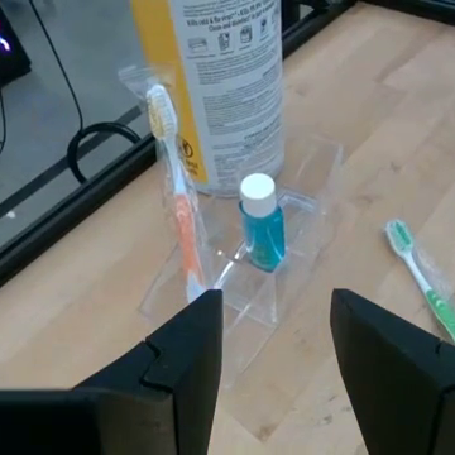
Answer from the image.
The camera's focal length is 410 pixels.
I want to know the distance between the gripper fingertips and the station at x=247, y=258.
A) 237 millimetres B) 113 millimetres C) 494 millimetres
Answer: A
